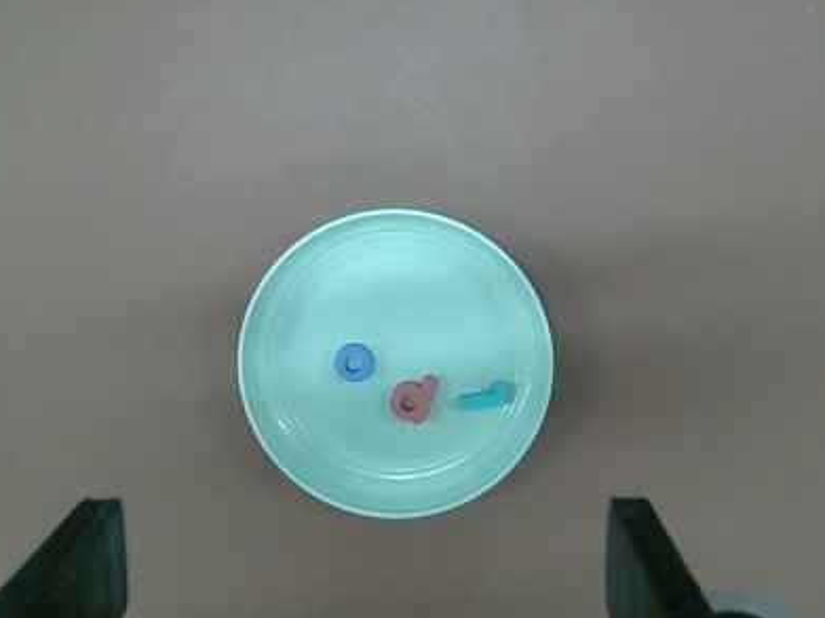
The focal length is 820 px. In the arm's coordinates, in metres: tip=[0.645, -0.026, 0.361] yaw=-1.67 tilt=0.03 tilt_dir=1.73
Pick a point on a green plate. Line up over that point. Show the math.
Green plate: at (406, 283)
Going straight down, the gripper lands at: (421, 250)
Offset right in the picture ~ -0.011 m
Offset up in the picture ~ -0.021 m
Picture right, in the arm's axes = (cos(yaw), sin(yaw)) = (cos(-1.67), sin(-1.67)) = (-0.099, -0.995)
Picture up, in the arm's axes = (-sin(yaw), cos(yaw)) = (0.995, -0.099)
Move = offset right * picture right + offset up * picture up = -0.011 * (-0.099, -0.995) + (-0.021) * (0.995, -0.099) = (-0.020, 0.013) m
Goal = tip + move = (0.645, -0.026) + (-0.020, 0.013) = (0.625, -0.013) m
Distance to move = sqrt((-0.020)**2 + 0.013**2) = 0.024 m
Lined up before moving (within 0.02 m)? 0.024 >= 0.02, so no
